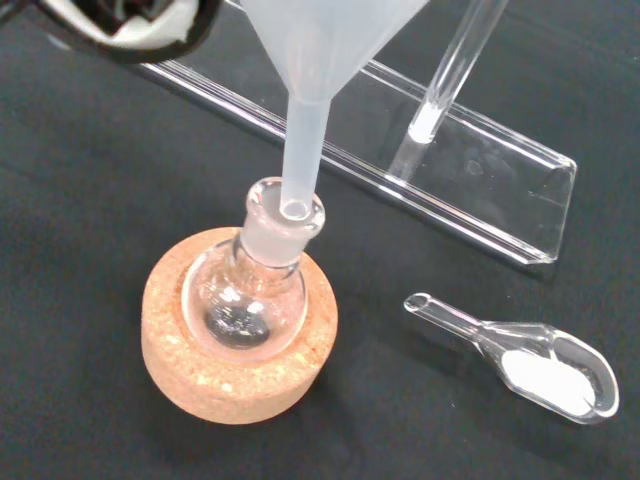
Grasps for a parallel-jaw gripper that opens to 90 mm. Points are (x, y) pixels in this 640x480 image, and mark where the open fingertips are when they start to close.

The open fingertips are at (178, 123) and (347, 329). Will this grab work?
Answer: Yes

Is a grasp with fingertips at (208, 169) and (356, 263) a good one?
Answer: Yes

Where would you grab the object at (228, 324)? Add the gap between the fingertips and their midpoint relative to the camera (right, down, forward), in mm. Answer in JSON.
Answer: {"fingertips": [[232, 196], [343, 235]], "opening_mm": 38, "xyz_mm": [-11, -8, 194]}

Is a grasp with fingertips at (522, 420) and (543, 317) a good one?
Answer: Yes

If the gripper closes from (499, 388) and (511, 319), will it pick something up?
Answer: Yes

